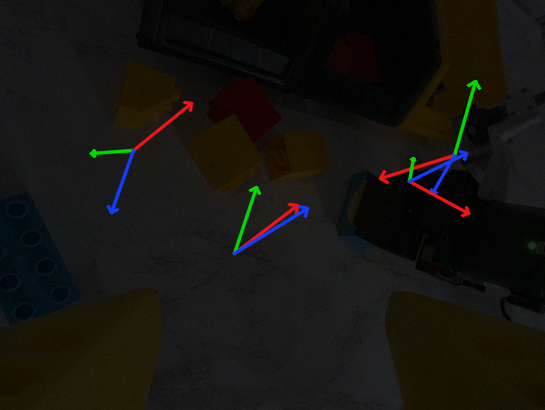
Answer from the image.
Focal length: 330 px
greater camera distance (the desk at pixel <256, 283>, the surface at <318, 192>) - the surface at <318, 192>
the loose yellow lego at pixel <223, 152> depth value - 22.2cm
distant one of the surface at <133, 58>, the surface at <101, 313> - the surface at <133, 58>
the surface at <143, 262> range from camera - 21.5cm
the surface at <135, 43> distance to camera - 23.4cm
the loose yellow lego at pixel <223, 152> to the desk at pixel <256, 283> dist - 10.1cm
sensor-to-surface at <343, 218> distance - 30.4cm
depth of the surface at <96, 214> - 20.5cm
